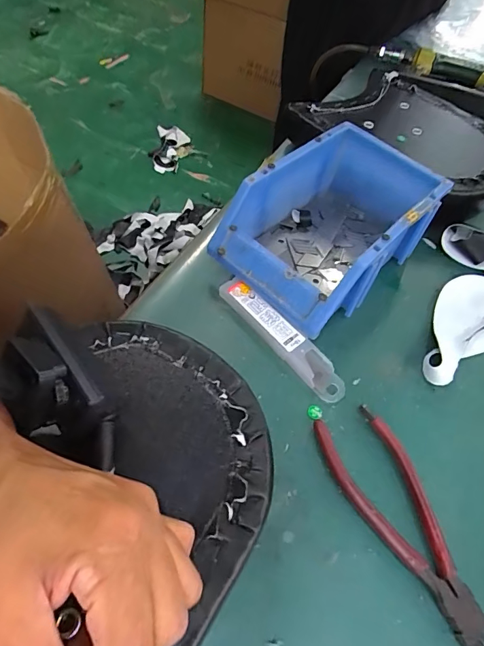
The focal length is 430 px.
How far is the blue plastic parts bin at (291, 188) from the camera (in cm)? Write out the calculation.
Edges: (388, 145), (257, 294)
True size ≈ 17.3 cm
Apparent size = √((388 - 257)² + (294 - 145)²) = 198 px
Distance = focal length · true size / apparent size = 430 · 17.3 / 198 = 37.6 cm
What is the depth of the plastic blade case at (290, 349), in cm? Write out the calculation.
Edges: (227, 280), (342, 398)
True size ≈ 13.0 cm
Apparent size = √((342 - 227)² + (398 - 280)²) = 165 px
Distance = focal length · true size / apparent size = 430 · 13.0 / 165 = 33.9 cm
